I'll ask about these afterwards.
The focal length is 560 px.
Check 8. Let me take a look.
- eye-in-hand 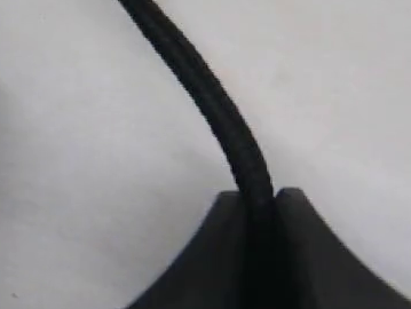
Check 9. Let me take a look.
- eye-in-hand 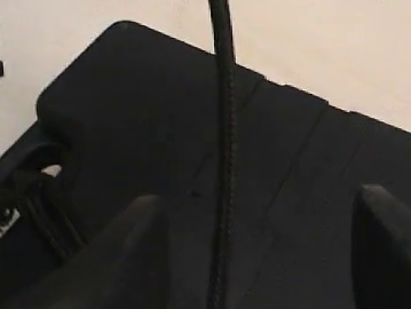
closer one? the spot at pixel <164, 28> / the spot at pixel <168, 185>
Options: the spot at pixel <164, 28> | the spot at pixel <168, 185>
the spot at pixel <168, 185>
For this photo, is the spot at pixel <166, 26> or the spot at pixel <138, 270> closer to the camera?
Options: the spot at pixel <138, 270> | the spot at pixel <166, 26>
the spot at pixel <138, 270>
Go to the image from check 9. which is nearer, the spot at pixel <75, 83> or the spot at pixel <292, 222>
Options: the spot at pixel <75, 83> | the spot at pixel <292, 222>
the spot at pixel <292, 222>
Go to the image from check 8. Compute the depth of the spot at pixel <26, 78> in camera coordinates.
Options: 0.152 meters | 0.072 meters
0.152 meters
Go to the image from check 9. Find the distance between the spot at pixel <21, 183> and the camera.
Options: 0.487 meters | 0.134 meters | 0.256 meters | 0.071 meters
0.256 meters
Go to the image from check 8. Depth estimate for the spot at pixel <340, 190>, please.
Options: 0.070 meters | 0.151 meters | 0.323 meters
0.151 meters
